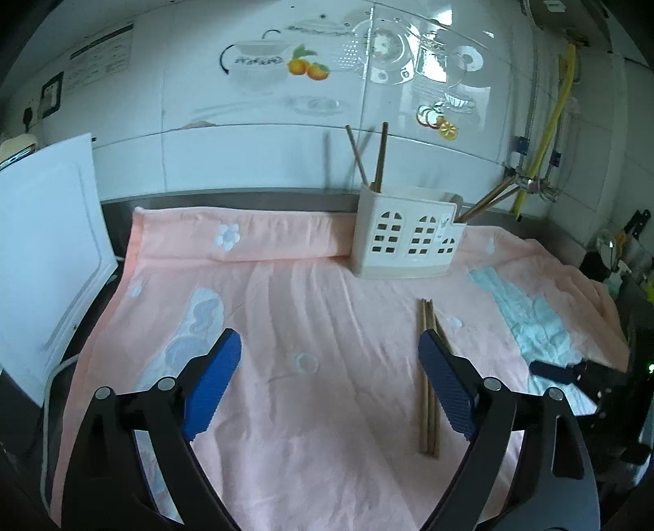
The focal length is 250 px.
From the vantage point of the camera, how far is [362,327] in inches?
12.37

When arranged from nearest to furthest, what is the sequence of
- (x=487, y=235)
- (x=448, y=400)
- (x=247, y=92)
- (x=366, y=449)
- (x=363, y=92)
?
(x=448, y=400) < (x=366, y=449) < (x=247, y=92) < (x=363, y=92) < (x=487, y=235)

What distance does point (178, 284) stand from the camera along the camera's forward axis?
0.337 m

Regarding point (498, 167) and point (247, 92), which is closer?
point (247, 92)

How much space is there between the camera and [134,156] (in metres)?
0.306

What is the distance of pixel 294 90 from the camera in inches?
12.44

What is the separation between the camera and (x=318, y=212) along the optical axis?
0.403 meters

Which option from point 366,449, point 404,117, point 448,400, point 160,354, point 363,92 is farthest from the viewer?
point 404,117

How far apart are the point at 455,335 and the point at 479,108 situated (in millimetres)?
435

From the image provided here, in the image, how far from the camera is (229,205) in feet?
1.245

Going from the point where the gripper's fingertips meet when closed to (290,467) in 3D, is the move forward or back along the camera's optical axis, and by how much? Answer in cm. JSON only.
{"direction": "forward", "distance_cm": 2.8}

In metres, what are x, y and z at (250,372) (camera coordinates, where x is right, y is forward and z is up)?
(-0.083, 0.238, -0.114)

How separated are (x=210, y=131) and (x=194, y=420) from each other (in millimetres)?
396

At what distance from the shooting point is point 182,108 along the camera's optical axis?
290mm

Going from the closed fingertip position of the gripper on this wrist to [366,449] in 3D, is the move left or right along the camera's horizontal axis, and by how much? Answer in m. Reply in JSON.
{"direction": "right", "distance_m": 0.033}

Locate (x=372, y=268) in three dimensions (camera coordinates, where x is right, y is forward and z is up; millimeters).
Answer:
(70, 402, -6)

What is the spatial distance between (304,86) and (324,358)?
382mm

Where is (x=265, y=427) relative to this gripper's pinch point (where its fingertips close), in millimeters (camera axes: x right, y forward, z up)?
(-57, 59, -114)

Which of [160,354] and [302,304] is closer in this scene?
[160,354]

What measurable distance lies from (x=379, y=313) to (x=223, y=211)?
0.281m

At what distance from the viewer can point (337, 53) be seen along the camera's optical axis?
0.289m

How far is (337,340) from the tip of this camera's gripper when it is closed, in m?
0.171

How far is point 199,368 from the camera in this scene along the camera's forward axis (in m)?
0.079

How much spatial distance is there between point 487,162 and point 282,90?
1.425ft

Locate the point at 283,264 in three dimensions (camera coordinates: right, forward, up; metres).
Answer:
(-0.075, 0.408, -0.001)

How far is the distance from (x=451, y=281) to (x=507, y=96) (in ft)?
1.429

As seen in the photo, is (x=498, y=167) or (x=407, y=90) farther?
(x=498, y=167)
